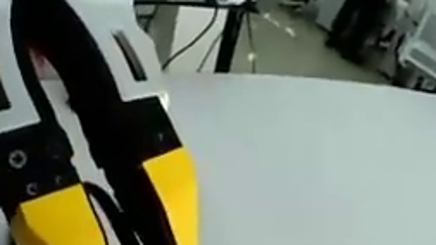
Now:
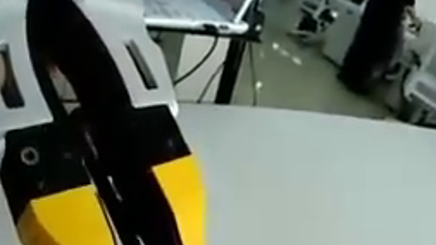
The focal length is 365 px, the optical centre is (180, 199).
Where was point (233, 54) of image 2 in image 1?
[231, 24]
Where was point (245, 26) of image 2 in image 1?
out of view
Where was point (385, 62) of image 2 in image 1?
[378, 30]
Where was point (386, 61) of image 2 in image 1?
[380, 29]
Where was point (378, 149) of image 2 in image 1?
[375, 111]
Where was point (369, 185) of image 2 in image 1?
[369, 145]
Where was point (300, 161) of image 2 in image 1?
[302, 123]
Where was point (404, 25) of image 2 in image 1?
out of view
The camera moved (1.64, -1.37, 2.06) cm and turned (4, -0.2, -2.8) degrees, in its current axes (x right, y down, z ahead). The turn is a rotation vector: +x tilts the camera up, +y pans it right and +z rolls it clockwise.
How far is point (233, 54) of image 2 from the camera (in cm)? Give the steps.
Match in image 1: (231, 24)
Lens distortion: too large to triangulate
Depth ≈ 70.3 cm
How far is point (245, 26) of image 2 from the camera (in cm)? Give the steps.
Match in image 1: out of view, so can't triangulate
Depth ≈ 51.9 cm
